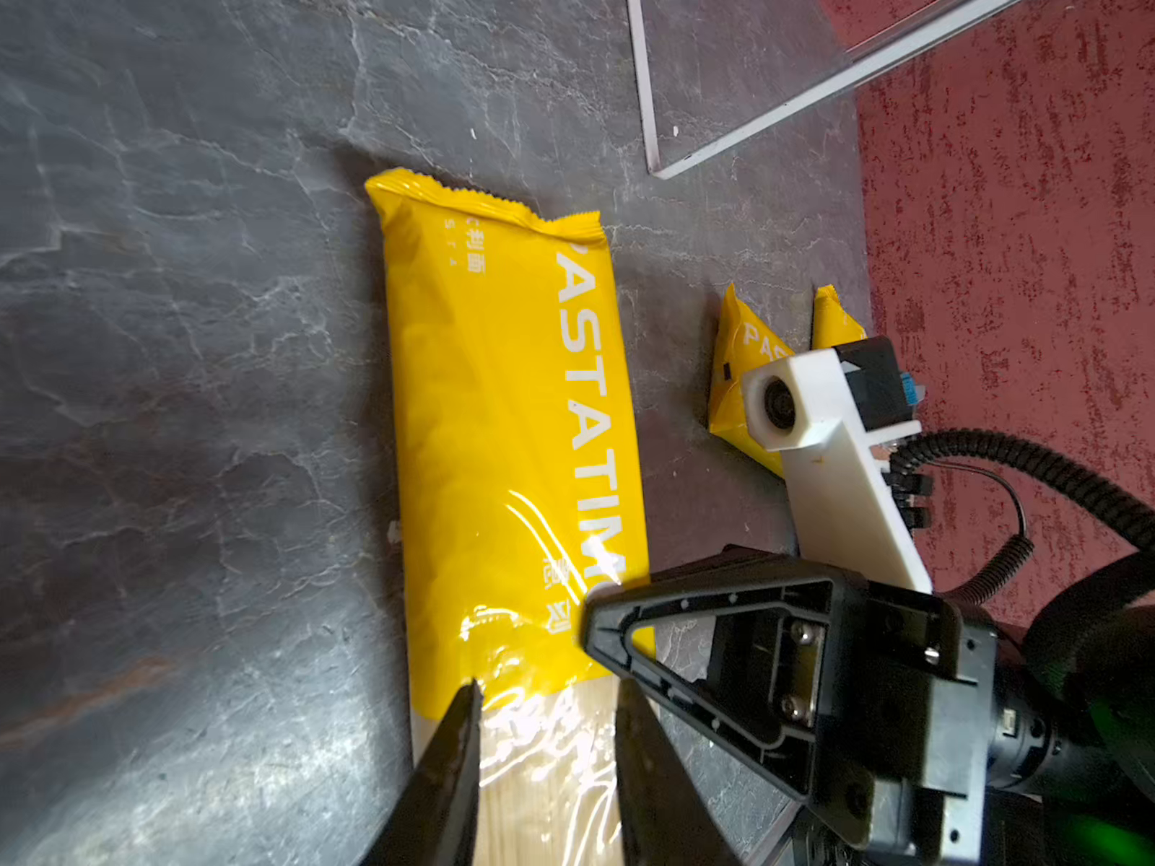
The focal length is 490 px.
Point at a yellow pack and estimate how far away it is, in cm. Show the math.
Pixel: (522, 509)
Edge pixels: (398, 446), (633, 425)
Span in the image = √((633 − 398)² + (446 − 425)²) = 236 px
Actual span ≈ 7.8 cm
Depth = focal length × actual span ÷ span in the image = 490 × 7.8 ÷ 236 = 16.2 cm
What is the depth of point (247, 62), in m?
0.139
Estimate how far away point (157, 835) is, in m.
0.113
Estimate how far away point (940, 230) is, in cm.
61.6
